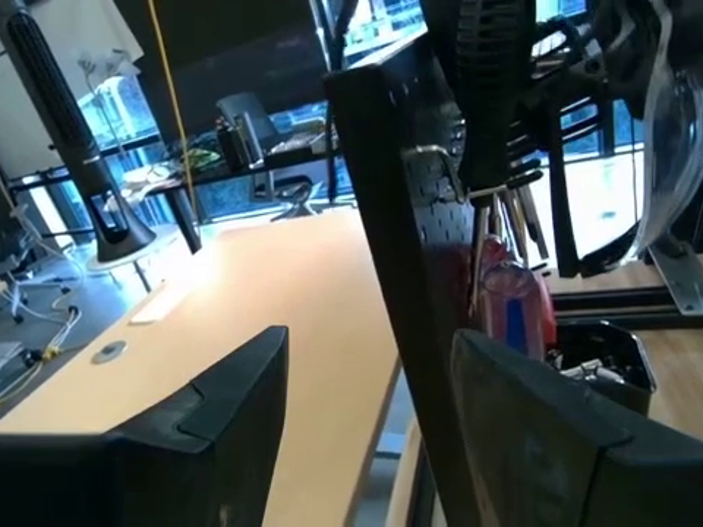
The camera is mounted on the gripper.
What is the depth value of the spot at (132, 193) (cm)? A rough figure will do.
221 centimetres
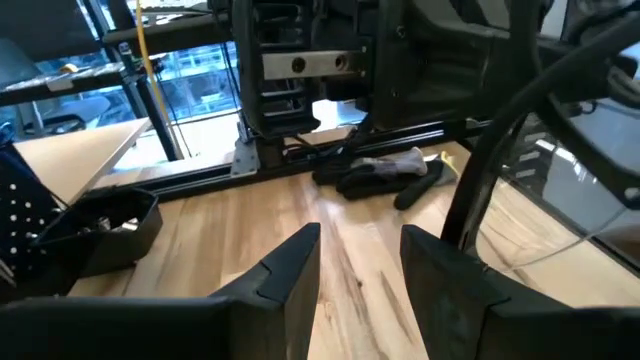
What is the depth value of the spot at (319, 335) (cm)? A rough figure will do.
33 centimetres
